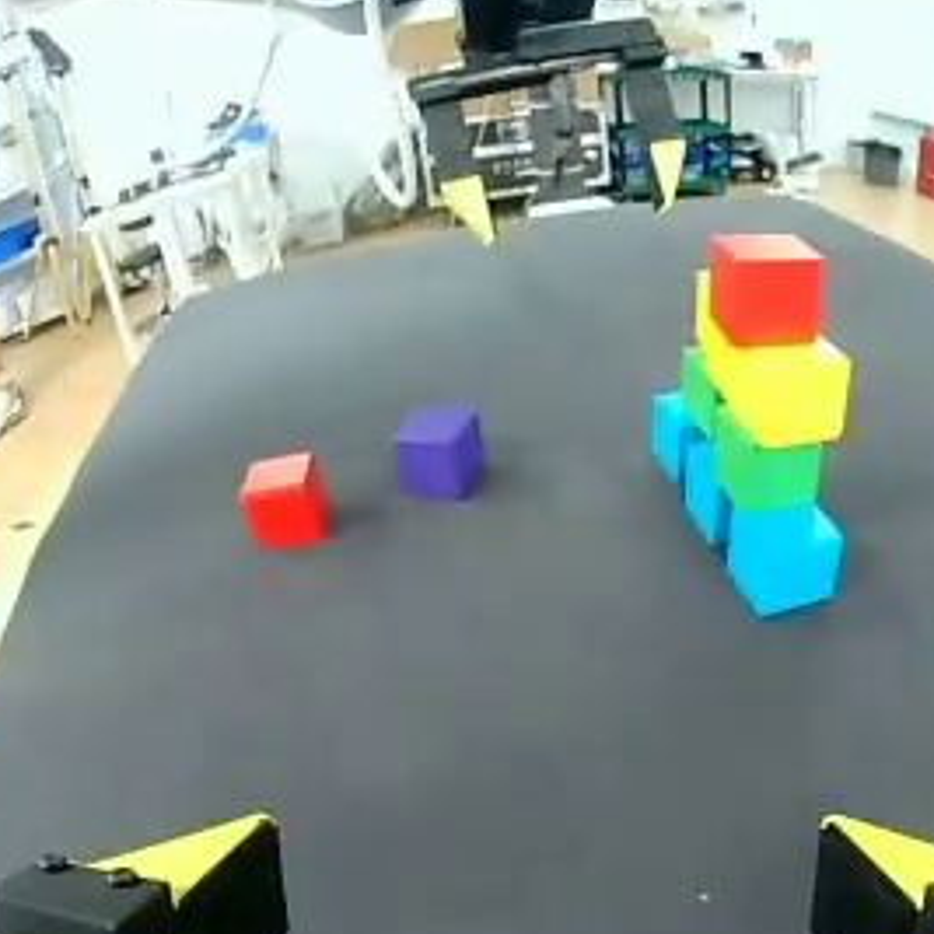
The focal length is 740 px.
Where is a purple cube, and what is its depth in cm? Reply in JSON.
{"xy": [439, 439], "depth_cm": 31.0}
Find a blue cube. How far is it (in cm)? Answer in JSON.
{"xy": [781, 561], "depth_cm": 24.5}
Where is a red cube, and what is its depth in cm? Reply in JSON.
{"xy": [285, 498], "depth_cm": 29.6}
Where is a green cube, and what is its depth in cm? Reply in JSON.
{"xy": [757, 473], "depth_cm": 24.2}
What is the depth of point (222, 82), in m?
2.998
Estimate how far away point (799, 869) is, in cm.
18.2
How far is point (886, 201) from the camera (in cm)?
366.7
